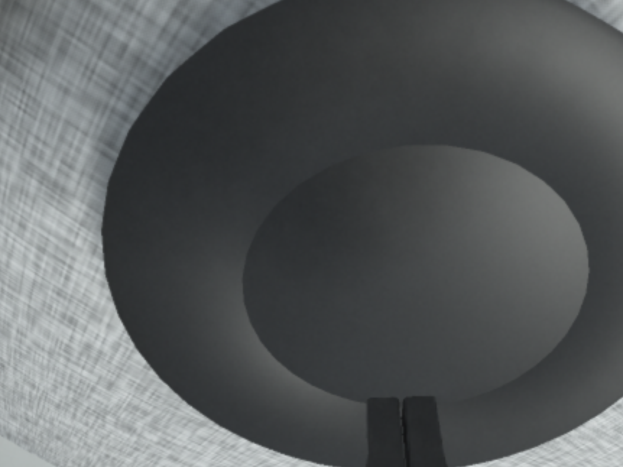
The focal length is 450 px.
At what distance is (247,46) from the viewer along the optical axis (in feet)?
0.300

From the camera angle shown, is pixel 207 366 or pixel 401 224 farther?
pixel 207 366

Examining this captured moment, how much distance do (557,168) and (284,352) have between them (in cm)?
11.3

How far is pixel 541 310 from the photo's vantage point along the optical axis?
13.8cm

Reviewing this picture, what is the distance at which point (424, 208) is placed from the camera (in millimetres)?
121

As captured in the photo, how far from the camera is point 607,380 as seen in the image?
0.144m

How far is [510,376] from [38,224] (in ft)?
0.625

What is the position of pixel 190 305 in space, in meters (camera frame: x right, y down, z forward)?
(-0.041, 0.023, 0.145)

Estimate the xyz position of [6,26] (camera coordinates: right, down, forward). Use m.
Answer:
(-0.093, -0.062, 0.104)

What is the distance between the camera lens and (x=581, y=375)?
147 millimetres

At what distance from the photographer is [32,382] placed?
0.215 meters

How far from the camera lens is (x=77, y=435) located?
247mm

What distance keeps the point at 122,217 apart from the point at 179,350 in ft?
0.193

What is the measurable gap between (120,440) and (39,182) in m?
0.176

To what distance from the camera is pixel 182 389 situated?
168 mm

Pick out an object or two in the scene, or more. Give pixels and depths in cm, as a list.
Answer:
- plate (411, 217): 12.3 cm
